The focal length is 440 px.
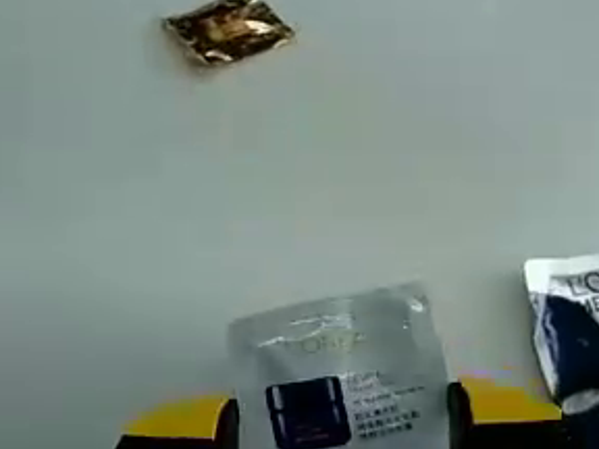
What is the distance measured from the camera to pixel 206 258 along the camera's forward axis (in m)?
0.174

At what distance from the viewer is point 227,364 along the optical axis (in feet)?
0.507

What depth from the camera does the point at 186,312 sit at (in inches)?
6.43

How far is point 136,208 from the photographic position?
0.603 ft

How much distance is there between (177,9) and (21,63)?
11.1 cm

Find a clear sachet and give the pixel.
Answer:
(333,383)

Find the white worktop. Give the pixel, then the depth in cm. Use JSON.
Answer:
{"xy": [38, 188], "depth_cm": 18.7}

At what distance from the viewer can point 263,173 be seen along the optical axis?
19.4 cm

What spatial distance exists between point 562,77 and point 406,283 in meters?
0.186

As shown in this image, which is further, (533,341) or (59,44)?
(59,44)

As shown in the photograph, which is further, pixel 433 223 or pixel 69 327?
pixel 433 223

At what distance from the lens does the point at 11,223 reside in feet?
0.582

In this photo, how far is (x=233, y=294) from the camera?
0.168 meters

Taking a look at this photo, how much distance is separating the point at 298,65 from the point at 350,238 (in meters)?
0.106

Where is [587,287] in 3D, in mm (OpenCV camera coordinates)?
(130, 32, 168)

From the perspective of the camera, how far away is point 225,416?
0.097 m

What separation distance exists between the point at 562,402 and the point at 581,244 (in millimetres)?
79

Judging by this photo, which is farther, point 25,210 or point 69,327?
point 25,210

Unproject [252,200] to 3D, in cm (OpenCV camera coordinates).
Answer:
(-2.0, -1.0, 18.7)
